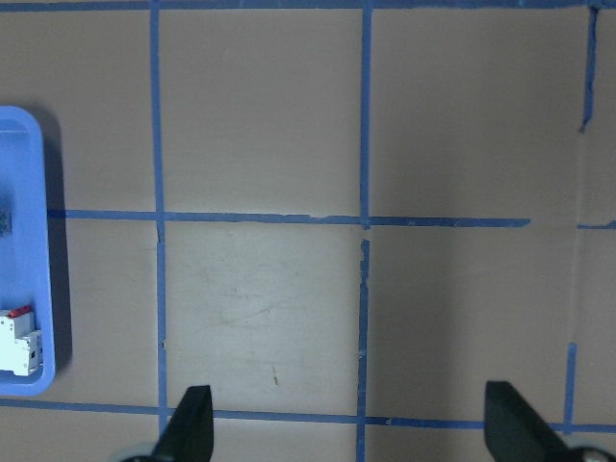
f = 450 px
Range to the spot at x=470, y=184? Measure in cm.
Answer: 50 centimetres.
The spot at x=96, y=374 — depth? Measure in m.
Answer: 0.54 metres.
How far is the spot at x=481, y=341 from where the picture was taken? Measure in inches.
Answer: 20 inches.
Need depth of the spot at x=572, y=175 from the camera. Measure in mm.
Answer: 496 millimetres.
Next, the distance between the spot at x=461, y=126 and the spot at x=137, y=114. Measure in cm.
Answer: 37 centimetres.
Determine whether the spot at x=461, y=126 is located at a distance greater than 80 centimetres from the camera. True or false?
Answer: False.
